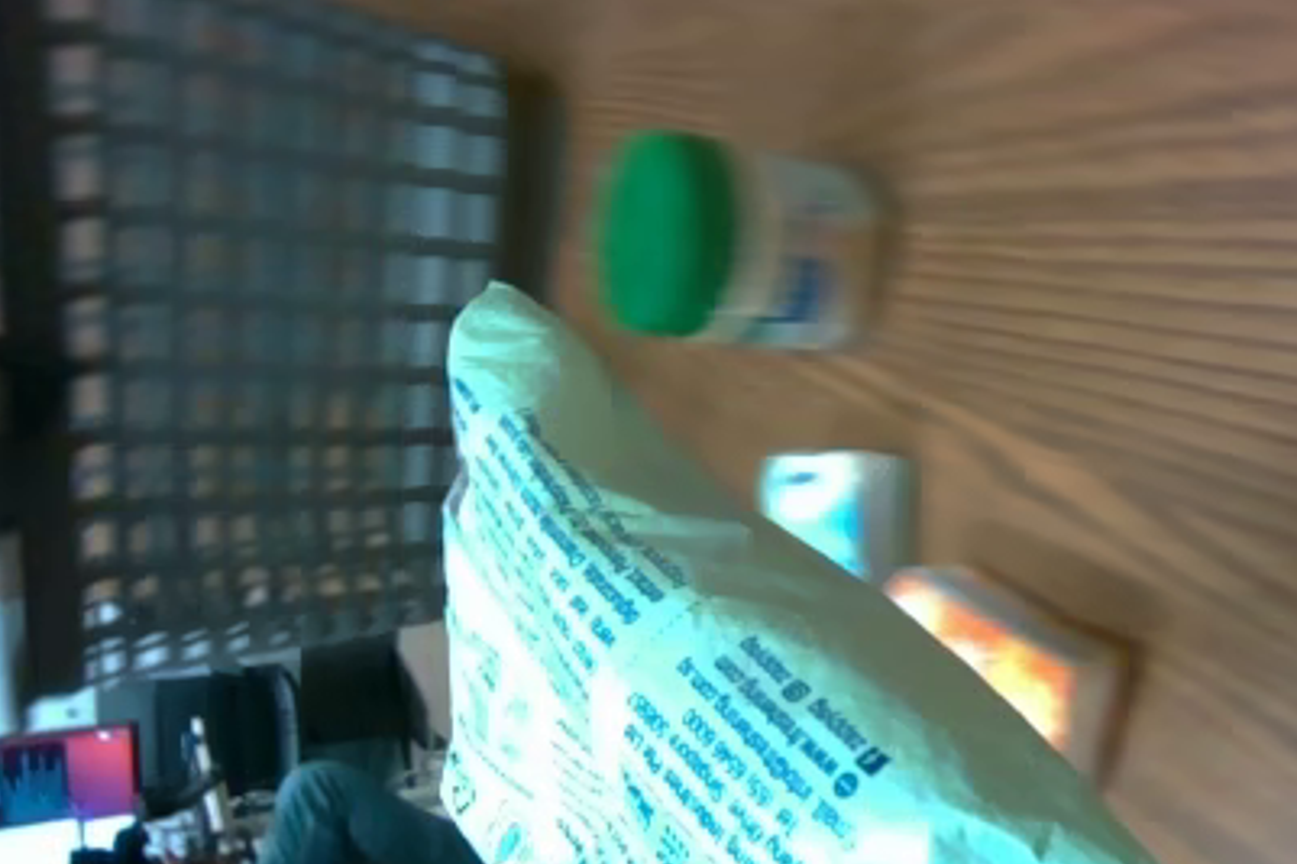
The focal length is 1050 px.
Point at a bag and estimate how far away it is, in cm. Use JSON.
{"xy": [735, 752], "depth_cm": 7.8}
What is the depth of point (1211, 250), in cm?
26.5
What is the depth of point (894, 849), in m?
0.07
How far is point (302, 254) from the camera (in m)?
0.54
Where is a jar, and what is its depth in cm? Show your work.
Position in the image: (735, 241)
Edge pixels: (598, 226), (875, 257)
Size in pixels = sqrt((875 - 598)^2 + (257 - 226)^2) = 279 px
Actual size: about 9.5 cm
Distance from the camera = focal length * actual size / size in pixels = 1050 * 9.5 / 279 = 35.8 cm
